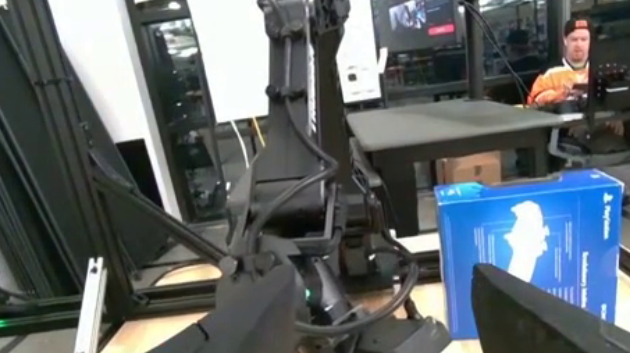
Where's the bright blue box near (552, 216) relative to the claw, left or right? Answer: Right
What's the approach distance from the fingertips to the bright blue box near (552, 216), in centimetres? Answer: Approx. 33.4 centimetres
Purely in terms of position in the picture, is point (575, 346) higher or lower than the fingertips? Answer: Lower
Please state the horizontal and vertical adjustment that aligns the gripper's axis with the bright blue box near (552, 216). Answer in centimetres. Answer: Right: 20.3 centimetres; down: 11.9 centimetres
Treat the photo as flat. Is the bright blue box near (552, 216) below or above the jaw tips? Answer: Above
